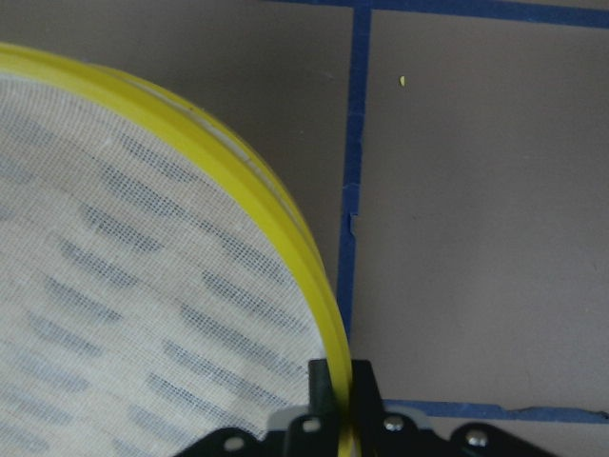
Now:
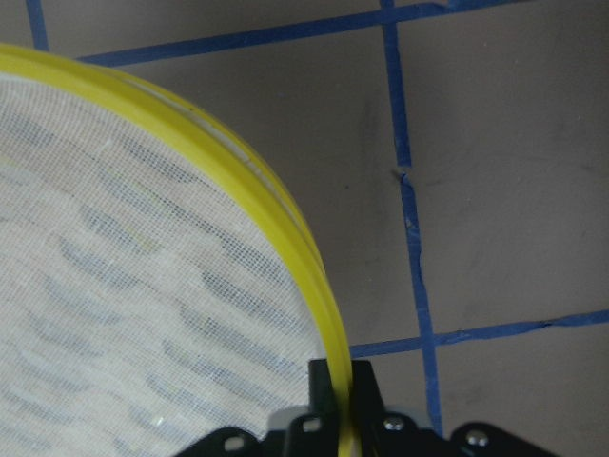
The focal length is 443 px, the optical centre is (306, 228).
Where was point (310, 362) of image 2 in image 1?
moved
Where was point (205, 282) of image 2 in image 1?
moved
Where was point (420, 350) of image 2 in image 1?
hidden
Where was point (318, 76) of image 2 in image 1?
out of view
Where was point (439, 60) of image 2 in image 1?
hidden
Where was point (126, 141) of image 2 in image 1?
moved
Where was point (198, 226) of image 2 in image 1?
moved
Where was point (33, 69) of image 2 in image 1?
moved
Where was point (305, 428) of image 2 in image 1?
on the gripper
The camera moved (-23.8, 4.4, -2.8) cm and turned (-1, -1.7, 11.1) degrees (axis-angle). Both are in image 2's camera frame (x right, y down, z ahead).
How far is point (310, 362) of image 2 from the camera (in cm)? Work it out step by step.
Match in image 1: it moved, so can't triangulate
Depth by eye ≈ 15.7 cm
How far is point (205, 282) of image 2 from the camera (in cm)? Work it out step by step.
Match in image 1: it moved, so can't triangulate
Depth by eye ≈ 16.1 cm
